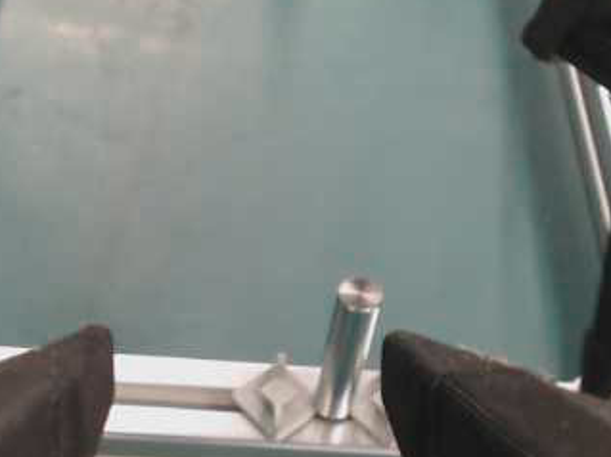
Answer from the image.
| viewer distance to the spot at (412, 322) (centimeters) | 42 |
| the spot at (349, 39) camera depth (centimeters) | 52 |
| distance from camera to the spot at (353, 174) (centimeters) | 47 |
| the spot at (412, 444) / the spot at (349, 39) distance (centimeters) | 39 |
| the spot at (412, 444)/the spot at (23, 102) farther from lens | spot at (23, 102) |
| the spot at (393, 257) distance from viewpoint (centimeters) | 44 |
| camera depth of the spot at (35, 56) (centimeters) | 49 |
